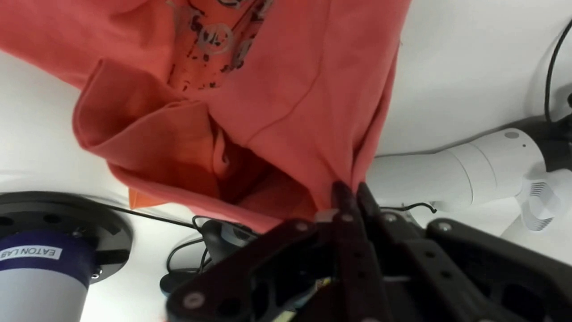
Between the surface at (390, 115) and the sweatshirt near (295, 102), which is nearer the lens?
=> the sweatshirt near (295, 102)
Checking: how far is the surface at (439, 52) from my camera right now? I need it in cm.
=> 30.3 centimeters
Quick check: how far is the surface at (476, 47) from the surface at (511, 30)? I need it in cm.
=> 3.2 centimeters
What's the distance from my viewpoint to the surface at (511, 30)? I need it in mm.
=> 301 millimeters
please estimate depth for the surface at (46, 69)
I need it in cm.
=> 22.0 centimeters
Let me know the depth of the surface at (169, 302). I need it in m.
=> 0.084 meters
